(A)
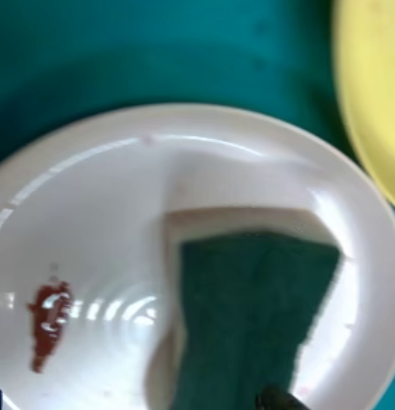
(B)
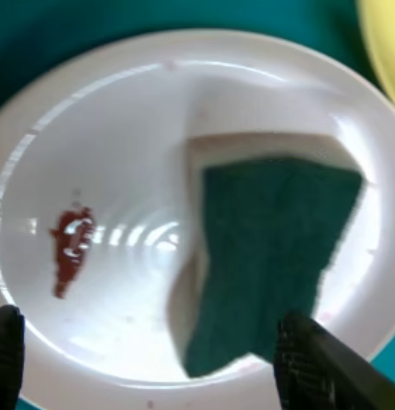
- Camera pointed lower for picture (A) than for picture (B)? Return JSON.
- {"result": "no"}
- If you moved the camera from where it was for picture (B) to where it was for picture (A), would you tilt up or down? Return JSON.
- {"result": "up"}
